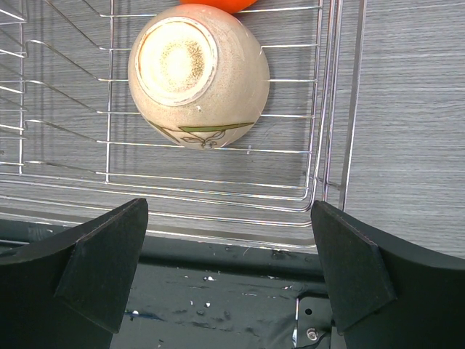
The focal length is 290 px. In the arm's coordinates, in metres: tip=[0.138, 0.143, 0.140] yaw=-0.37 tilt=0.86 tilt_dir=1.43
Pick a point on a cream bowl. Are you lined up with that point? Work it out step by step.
Cream bowl: at (199, 72)
Going straight down, the gripper lands at: (264, 187)
Error right in the image: about -0.030 m
Error up in the image: about 0.084 m
Image right, in the arm's axes = (cos(yaw), sin(yaw)) = (cos(-0.37), sin(-0.37)) = (0.932, -0.362)
Image up, in the arm's axes = (-sin(yaw), cos(yaw)) = (0.362, 0.932)
Move = error right * image right + error up * image up = -0.030 * (0.932, -0.362) + 0.084 * (0.362, 0.932) = (0.002, 0.089) m
New position = tip + move = (0.138, 0.143) + (0.002, 0.089) = (0.140, 0.232) m
Distance to move = sqrt(0.002^2 + 0.089^2) = 0.089 m
Lined up (within 0.02 m)? 0.089 >= 0.02, so no
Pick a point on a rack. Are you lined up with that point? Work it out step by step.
Rack: at (80, 152)
Going straight down, the gripper lands at: (264, 187)
Error right in the image: about -0.207 m
Error up in the image: about 0.033 m
Image right, in the arm's axes = (cos(yaw), sin(yaw)) = (cos(-0.37), sin(-0.37)) = (0.932, -0.362)
Image up, in the arm's axes = (-sin(yaw), cos(yaw)) = (0.362, 0.932)
Move = error right * image right + error up * image up = -0.207 * (0.932, -0.362) + 0.033 * (0.362, 0.932) = (-0.181, 0.106) m
New position = tip + move = (0.138, 0.143) + (-0.181, 0.106) = (-0.043, 0.249) m
Distance to move = sqrt((-0.181)^2 + 0.106^2) = 0.210 m
Lined up (within 0.02 m)? 0.210 >= 0.02, so no
